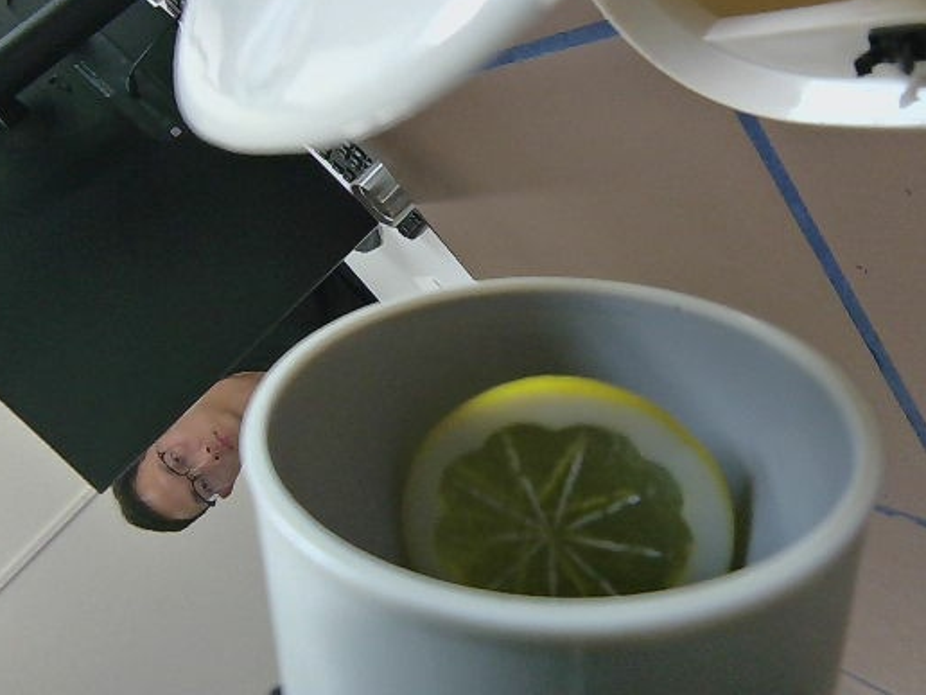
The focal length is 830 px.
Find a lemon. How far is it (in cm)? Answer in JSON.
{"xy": [559, 487], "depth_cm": 12.4}
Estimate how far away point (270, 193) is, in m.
0.729
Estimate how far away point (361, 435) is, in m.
0.134
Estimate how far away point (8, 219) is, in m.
0.655
